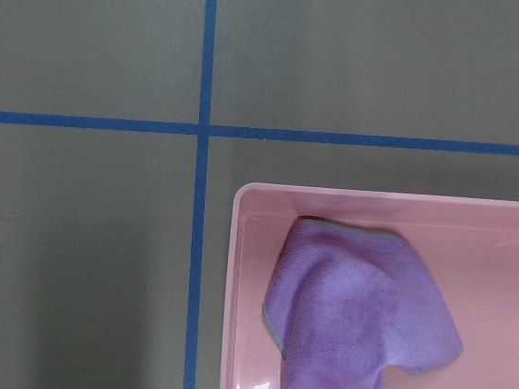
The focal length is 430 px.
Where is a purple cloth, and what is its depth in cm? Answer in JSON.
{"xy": [354, 306], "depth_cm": 34.8}
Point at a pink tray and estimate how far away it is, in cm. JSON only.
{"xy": [487, 252], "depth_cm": 39.9}
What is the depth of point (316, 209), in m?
0.360
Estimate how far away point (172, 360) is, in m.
0.373
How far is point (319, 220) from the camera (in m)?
0.387
